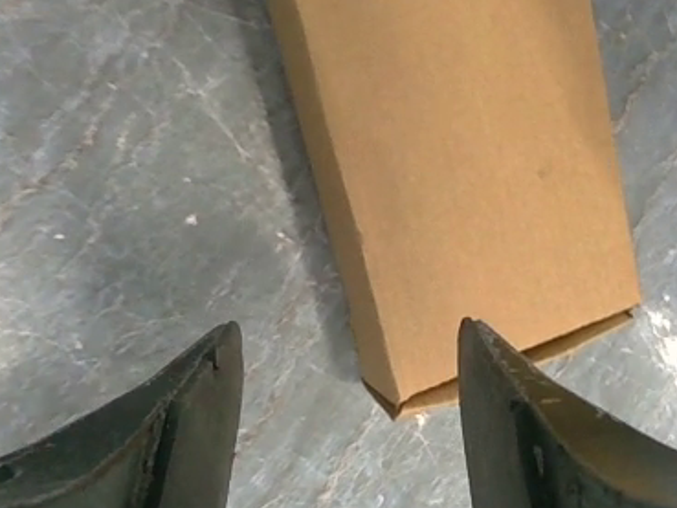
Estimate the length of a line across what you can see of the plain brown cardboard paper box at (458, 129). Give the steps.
Actual size ≈ 8.4 cm
Edge pixels: (312, 167), (603, 93)
Size in pixels = √((603 - 312)² + (167 - 93)²) = 300 px
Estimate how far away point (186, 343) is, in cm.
20.0
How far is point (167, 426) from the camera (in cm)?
9.2
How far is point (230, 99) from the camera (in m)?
0.20
